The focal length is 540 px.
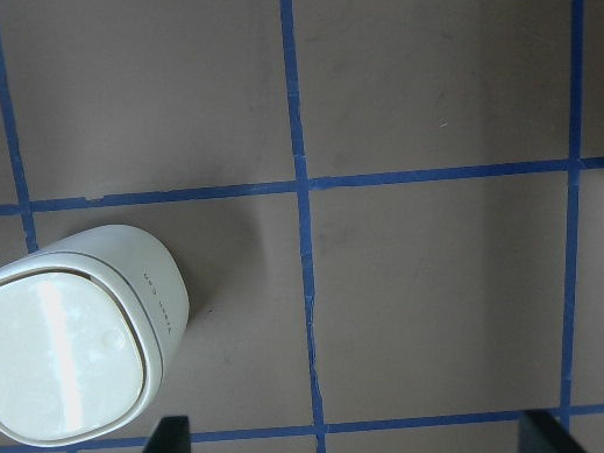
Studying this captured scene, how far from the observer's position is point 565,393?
51.2 cm

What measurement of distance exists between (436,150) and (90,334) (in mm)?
308

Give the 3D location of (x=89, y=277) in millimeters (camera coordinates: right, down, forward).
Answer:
(-138, 33, 353)

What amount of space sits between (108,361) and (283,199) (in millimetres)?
195

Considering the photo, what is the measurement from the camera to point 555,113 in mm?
453

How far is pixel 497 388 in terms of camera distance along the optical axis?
51.1 cm

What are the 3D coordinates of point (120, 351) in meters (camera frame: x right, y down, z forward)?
(-0.121, 0.083, 0.360)

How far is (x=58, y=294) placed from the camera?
351mm

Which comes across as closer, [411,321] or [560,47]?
[560,47]

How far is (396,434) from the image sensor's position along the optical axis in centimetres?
52.4

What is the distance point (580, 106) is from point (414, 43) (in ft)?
0.498

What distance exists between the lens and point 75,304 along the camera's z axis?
0.352 m

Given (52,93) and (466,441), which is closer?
(52,93)

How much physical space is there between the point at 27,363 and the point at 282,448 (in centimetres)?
26.5

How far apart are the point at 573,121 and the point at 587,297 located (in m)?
0.162

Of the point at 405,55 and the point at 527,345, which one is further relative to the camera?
the point at 527,345

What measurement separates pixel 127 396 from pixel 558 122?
40.4cm

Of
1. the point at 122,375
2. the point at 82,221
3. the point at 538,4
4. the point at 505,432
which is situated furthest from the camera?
the point at 505,432

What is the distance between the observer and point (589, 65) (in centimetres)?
44.3

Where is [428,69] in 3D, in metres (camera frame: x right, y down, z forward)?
(0.106, -0.131, 0.446)

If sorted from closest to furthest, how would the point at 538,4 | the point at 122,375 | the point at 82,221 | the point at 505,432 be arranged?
1. the point at 122,375
2. the point at 538,4
3. the point at 82,221
4. the point at 505,432

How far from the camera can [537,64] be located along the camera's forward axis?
44.4 cm

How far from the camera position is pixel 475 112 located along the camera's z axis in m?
0.454
